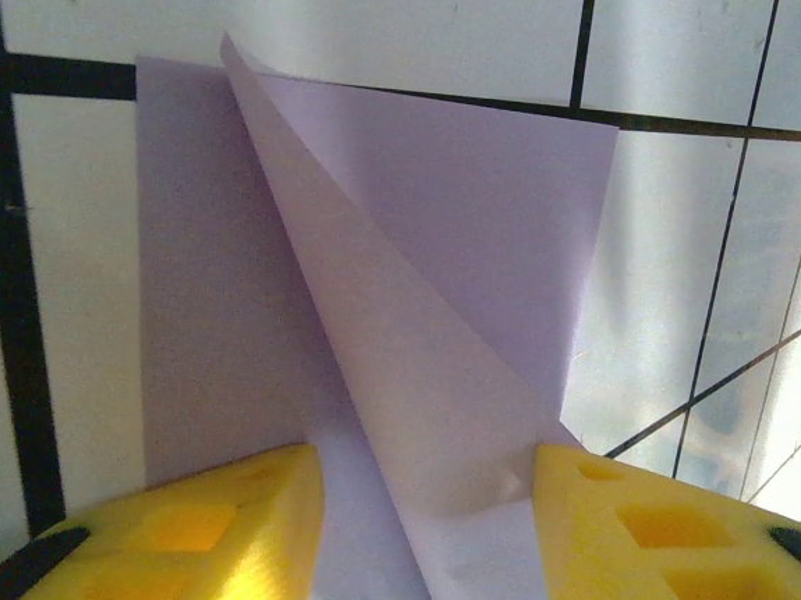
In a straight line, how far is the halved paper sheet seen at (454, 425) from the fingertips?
1.0 centimetres

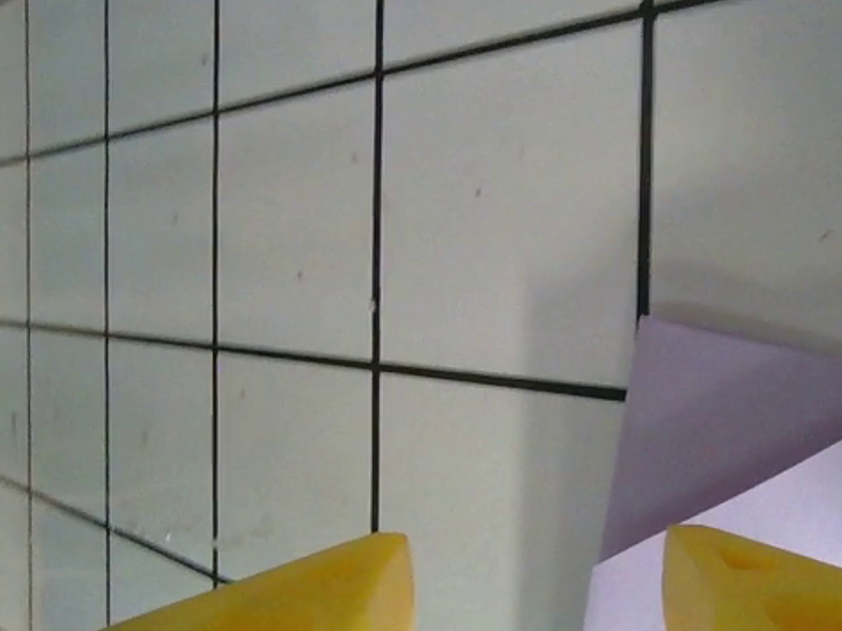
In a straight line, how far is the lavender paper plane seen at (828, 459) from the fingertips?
9.3 centimetres

